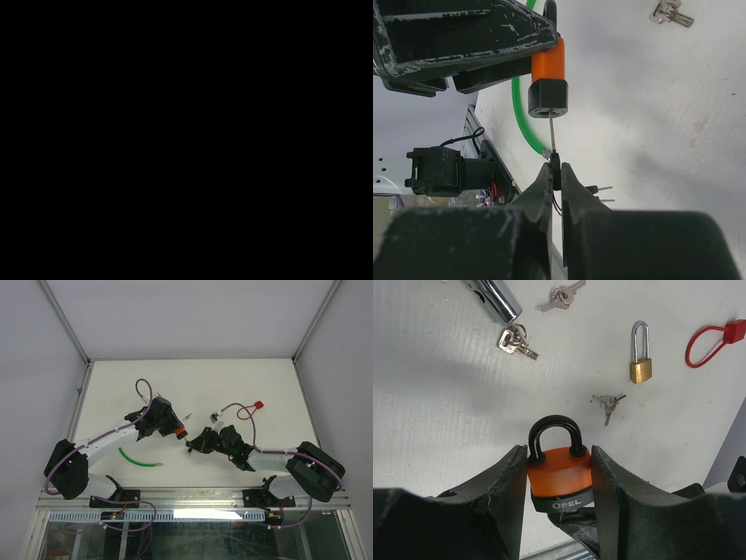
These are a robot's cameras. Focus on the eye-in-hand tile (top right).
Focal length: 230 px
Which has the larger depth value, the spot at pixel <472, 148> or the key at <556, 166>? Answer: spot at pixel <472, 148>
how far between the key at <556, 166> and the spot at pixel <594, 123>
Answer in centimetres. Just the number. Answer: 12.3
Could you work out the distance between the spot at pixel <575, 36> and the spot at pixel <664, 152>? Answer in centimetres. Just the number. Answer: 18.7
